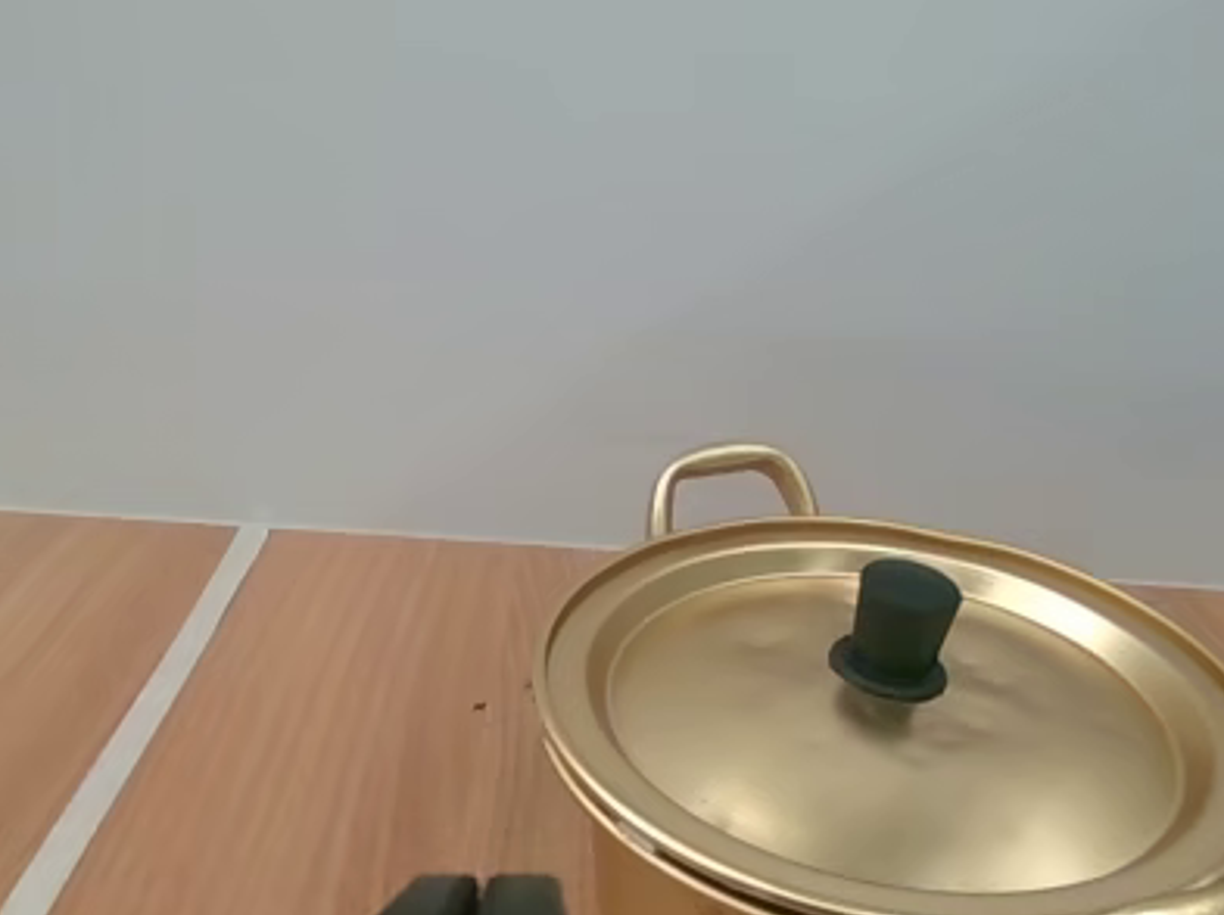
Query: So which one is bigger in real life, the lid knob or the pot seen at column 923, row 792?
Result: pot
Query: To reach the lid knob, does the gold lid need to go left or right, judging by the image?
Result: left
